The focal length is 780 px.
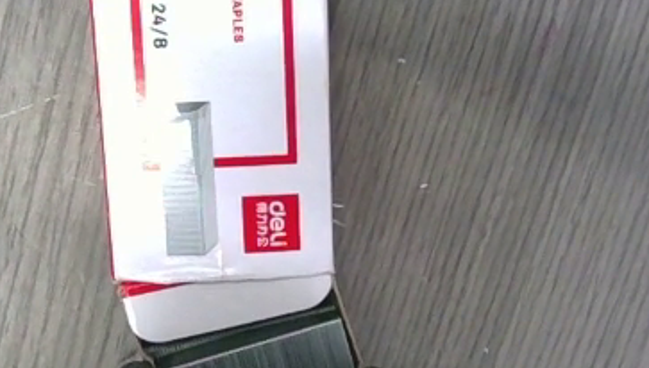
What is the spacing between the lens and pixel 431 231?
152 millimetres

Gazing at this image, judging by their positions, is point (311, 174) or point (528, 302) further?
point (528, 302)

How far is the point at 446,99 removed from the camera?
0.150m

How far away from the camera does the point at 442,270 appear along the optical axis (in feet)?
0.501

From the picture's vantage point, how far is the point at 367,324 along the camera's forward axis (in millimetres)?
151

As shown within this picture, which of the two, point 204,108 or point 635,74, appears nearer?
point 204,108

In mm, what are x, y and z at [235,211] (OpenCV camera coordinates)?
(-15, 5, 132)

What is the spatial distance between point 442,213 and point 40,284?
0.256 ft

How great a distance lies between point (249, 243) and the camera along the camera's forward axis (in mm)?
133

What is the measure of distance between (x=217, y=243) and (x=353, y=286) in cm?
3.2

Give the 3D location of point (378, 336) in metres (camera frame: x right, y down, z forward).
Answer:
(0.010, 0.030, 0.152)

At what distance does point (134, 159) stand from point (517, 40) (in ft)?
0.244

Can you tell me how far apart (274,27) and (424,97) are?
3.4 cm

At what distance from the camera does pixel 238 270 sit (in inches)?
5.26

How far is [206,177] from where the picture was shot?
0.429 feet

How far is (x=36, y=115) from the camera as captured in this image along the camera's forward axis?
0.458ft

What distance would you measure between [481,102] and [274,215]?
0.153 feet

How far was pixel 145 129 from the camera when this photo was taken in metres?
0.129

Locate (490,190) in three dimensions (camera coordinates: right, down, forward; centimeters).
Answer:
(3.2, 0.2, 15.3)

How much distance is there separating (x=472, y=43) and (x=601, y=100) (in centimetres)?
2.8
